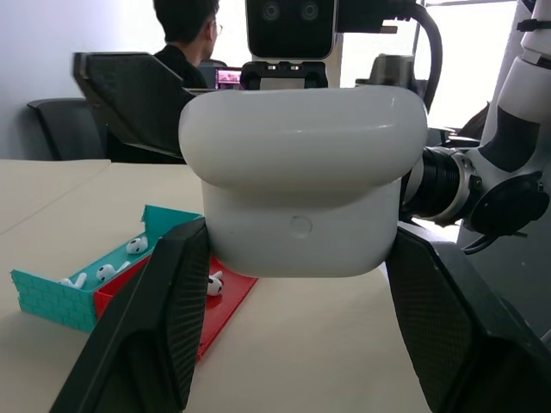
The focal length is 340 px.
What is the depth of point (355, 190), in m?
0.078
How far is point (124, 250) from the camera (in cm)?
37.2
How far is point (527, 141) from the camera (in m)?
0.272
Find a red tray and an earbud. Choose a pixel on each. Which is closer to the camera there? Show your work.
Red tray: pixel (222, 305), depth ≈ 28.0 cm
Earbud: pixel (136, 245), depth ≈ 36.4 cm
Depths: 28.0 < 36.4
Answer: red tray
